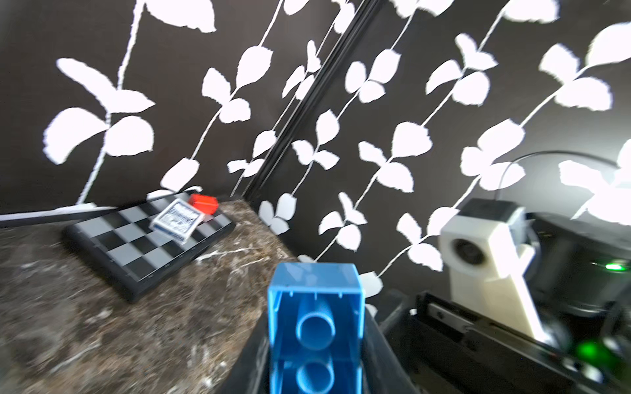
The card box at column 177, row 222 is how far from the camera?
Approximately 17.1 in.
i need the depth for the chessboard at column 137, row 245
The chessboard at column 137, row 245 sits about 14.5 in away.
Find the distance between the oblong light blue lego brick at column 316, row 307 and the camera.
Looks like 2.8 in.
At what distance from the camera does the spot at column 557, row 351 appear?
Its depth is about 5.2 in.
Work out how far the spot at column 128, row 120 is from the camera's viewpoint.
Roughly 14.6 in.
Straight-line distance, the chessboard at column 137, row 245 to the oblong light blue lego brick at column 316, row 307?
About 16.4 in, straight-line.
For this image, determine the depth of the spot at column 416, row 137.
Around 24.6 in.
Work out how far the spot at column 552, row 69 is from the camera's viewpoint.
That's 20.1 in.
